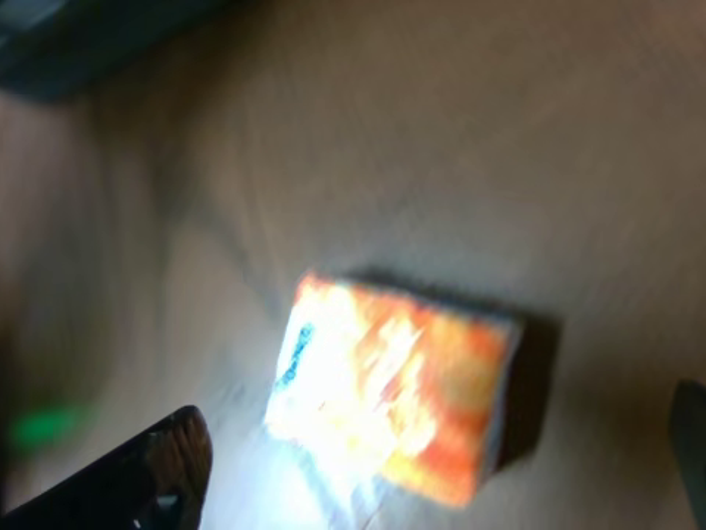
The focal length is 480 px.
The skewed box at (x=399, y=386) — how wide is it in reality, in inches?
The skewed box at (x=399, y=386) is roughly 2.1 in across.
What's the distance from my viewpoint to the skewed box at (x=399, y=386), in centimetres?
Measured from the camera, the skewed box at (x=399, y=386) is 14.1 cm away.
